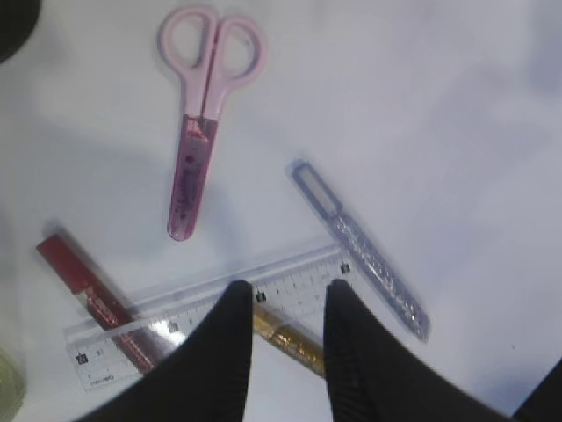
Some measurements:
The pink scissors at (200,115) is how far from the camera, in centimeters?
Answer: around 22.7 cm
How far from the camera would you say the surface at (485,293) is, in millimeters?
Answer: around 265 mm
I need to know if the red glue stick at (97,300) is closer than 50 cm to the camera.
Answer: yes
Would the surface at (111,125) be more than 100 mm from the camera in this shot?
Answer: yes
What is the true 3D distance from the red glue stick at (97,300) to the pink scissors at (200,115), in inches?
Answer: around 4.4 in
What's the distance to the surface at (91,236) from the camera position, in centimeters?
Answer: around 23.7 cm
